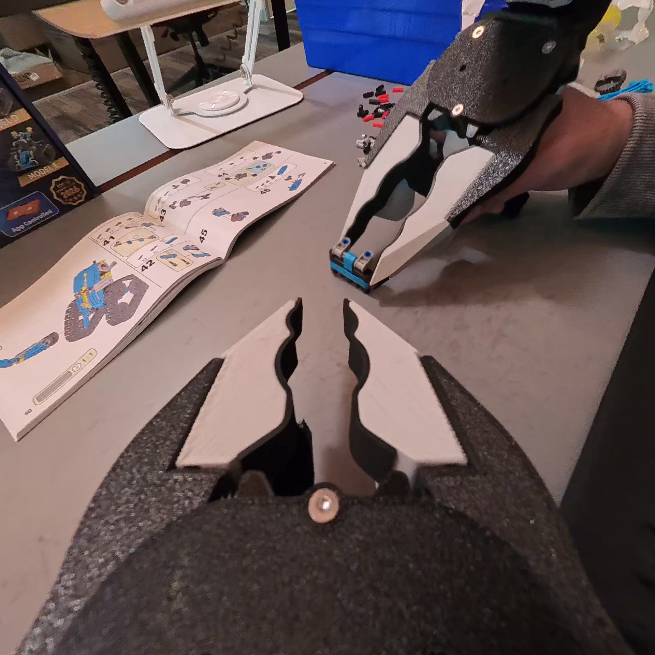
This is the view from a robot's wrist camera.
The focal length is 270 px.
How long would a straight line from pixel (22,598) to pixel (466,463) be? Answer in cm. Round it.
Roughly 22 centimetres in a straight line.
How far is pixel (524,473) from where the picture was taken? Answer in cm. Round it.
It's 6 centimetres away.
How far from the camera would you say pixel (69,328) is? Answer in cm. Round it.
Somewhere near 22 centimetres.
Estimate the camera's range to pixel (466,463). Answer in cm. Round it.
Depth: 6 centimetres.
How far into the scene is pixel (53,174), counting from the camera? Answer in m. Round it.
Approximately 0.28 metres.
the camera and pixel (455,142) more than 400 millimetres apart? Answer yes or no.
No
